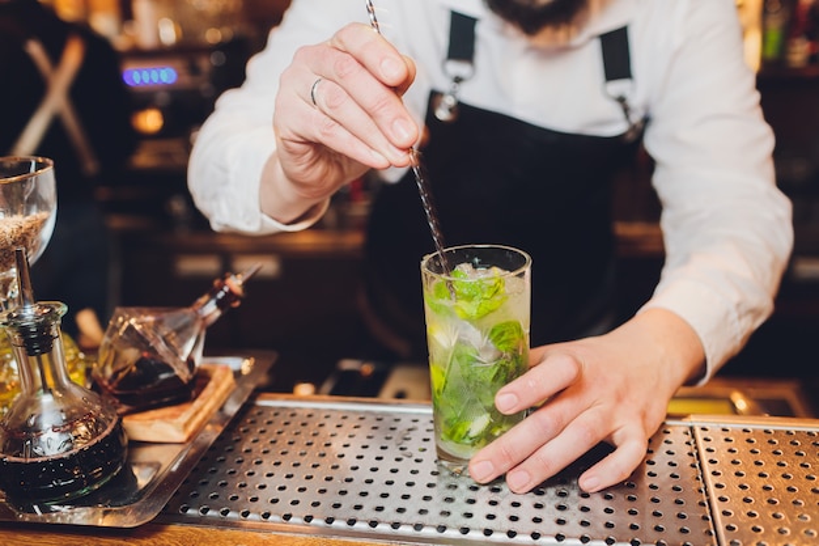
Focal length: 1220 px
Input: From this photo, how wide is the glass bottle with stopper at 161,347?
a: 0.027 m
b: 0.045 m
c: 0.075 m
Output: c
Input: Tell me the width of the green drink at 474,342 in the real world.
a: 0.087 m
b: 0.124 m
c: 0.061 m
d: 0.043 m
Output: c
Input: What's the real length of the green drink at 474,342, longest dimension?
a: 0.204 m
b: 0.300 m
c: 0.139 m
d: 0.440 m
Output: c
